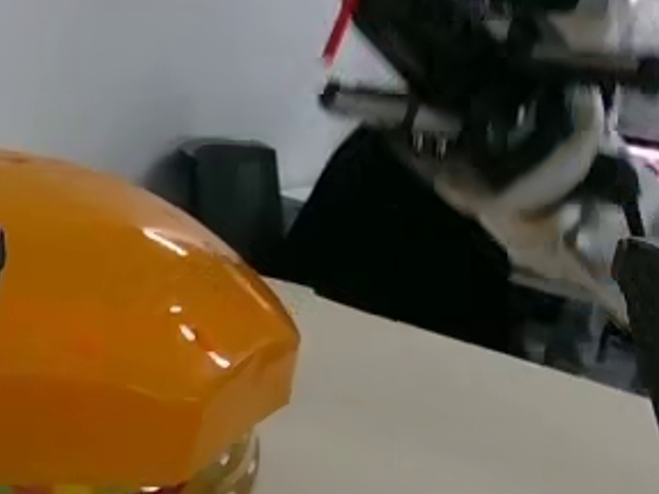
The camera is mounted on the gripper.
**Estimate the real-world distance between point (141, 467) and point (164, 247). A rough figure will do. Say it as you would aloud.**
five centimetres

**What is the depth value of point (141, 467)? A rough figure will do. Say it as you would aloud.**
sixteen centimetres

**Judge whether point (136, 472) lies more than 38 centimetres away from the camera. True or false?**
false

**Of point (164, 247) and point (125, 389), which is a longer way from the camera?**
point (164, 247)

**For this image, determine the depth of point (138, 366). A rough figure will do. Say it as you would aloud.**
sixteen centimetres

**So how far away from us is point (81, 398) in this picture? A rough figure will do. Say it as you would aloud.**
fifteen centimetres

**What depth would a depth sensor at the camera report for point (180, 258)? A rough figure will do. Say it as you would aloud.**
nineteen centimetres

